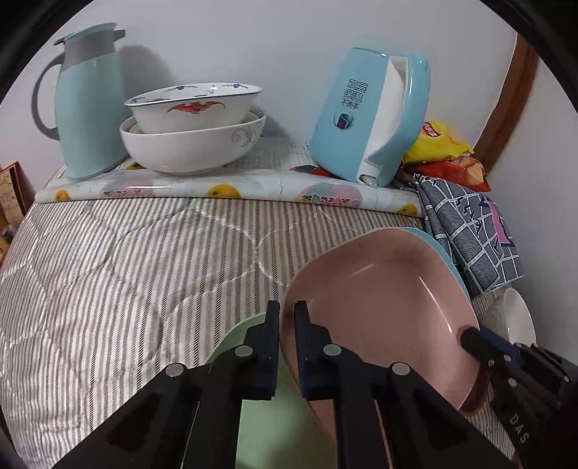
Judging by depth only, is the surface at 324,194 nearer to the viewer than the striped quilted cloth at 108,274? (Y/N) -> N.
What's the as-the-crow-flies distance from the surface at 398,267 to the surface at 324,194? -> Approx. 125 mm.
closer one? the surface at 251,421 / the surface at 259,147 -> The surface at 251,421.
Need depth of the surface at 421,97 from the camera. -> Approx. 170 mm.
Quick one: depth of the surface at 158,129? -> Approx. 187 mm.
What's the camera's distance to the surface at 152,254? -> Approx. 183 mm.
